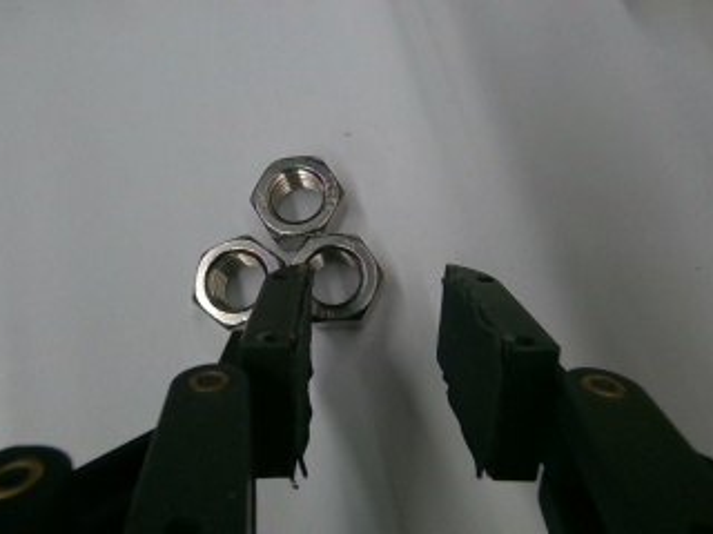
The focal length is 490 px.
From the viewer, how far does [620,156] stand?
0.433 ft

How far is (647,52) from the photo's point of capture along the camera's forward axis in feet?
0.46

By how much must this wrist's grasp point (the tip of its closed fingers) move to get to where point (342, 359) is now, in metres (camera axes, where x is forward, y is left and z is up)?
(0.007, 0.006, -0.016)

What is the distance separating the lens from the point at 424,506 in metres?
0.11

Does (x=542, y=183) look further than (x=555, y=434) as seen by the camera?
Yes

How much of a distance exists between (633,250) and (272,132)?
0.329 ft

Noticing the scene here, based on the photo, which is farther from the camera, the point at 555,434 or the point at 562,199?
the point at 562,199

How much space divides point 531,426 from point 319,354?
0.197ft

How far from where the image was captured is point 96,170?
136 millimetres

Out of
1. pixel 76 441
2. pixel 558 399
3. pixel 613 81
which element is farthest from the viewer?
pixel 613 81

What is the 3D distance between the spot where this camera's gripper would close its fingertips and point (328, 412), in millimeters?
30

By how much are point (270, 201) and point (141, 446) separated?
65 mm

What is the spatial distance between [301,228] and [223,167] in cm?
4.8

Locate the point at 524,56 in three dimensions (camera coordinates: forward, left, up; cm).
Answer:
(14.1, -4.8, 6.0)

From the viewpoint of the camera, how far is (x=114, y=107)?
14.1cm

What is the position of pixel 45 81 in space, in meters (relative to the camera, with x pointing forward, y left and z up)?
(0.145, 0.097, 0.058)

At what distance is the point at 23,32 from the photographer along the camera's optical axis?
0.15m

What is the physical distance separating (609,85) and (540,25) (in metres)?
0.03

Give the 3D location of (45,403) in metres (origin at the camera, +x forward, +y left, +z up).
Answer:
(0.118, 0.079, -0.035)

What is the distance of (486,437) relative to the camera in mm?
73

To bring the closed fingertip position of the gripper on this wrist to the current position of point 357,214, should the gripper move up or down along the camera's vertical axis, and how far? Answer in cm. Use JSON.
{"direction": "up", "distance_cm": 2.0}

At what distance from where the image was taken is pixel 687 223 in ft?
0.41

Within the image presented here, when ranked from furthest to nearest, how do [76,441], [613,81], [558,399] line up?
[613,81], [76,441], [558,399]

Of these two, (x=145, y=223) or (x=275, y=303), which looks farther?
(x=145, y=223)

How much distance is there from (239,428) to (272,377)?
1.3 cm

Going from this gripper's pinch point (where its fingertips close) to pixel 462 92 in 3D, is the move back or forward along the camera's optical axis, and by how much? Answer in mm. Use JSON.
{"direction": "forward", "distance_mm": 26}

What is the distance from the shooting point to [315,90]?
5.54 inches
